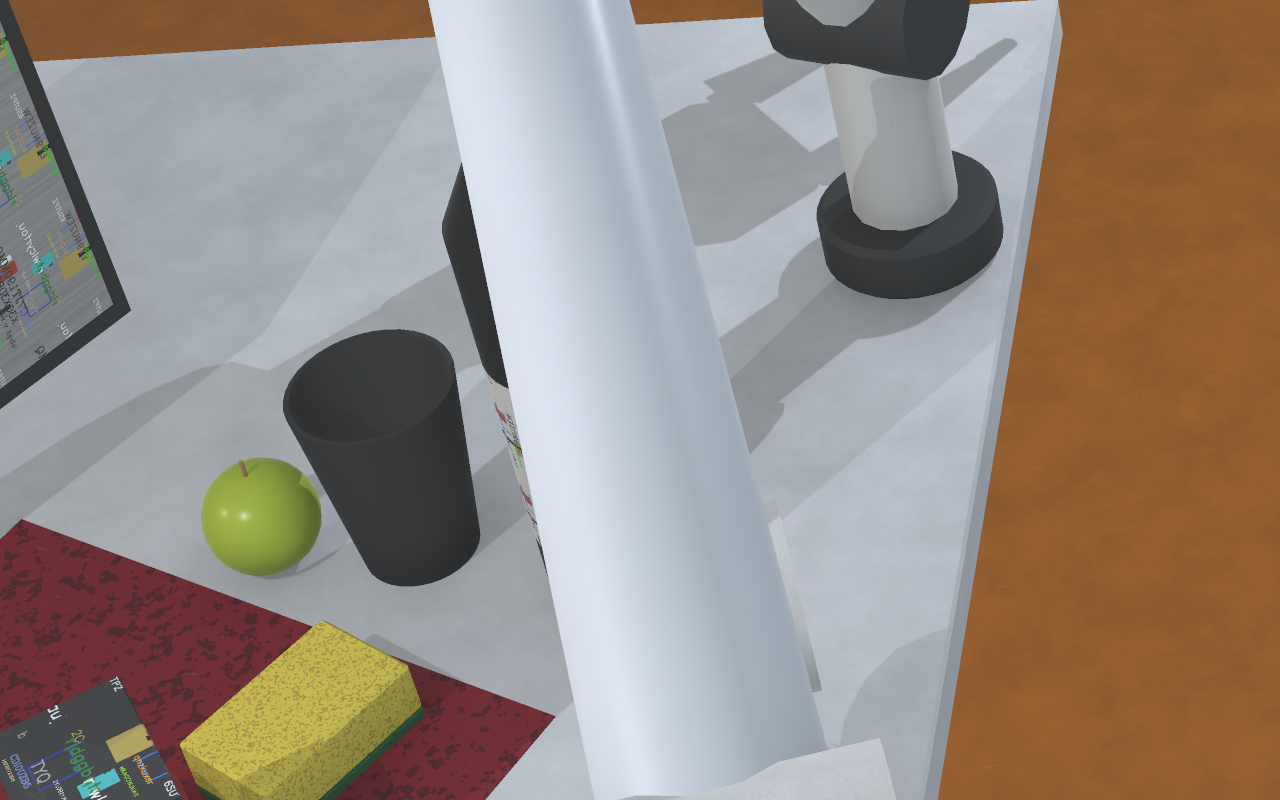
Of the point at 543,543 and the sponge located at 305,722, the more distant from the viewpoint is the sponge located at 305,722.
Of the cup located at 399,472 and the point at 648,750, the more distant from the viewpoint is the cup located at 399,472.
Along the camera's viewing axis, the point at 292,489 is 1.67 m out.
Seen from the camera, the point at 587,788 lies at a depth of 1.53 m.
The camera is separated from the point at 952,230 by 1.74 m.
Measured in 3D, the distance from the cup located at 399,472 to the sponge located at 305,722 is 0.14 m.
